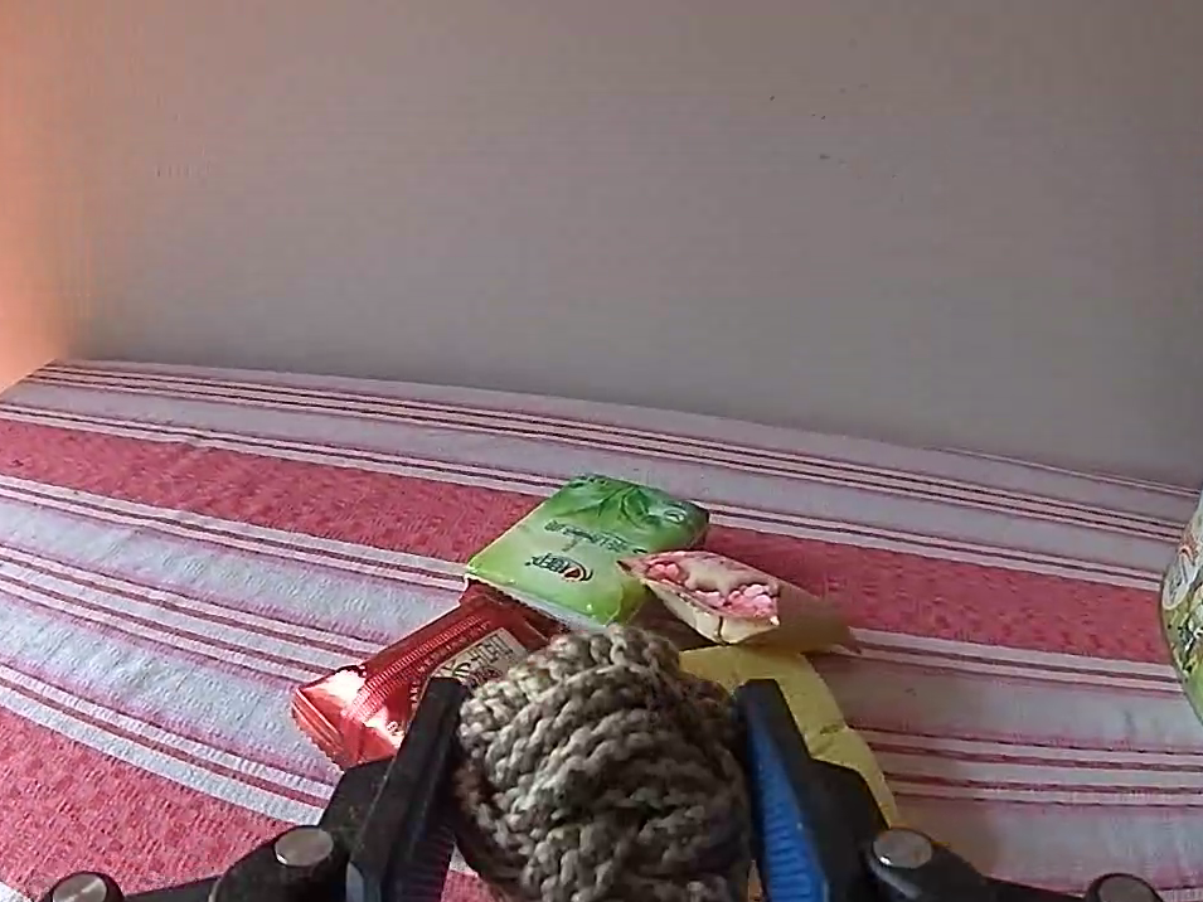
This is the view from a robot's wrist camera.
Is the red-and-white striped cloth at pixel (38, 658) positioned on the right or on the left of the small pink packet at pixel (731, 601), as seen in the image? left
At a 0.05 meters opening, is the small pink packet at pixel (731, 601) too wide for the gripper fingers? Return a boolean. false
Judging by the photo, is the red-and-white striped cloth at pixel (38, 658) more to the left or more to the right than the red snack packet at pixel (360, 709)? left
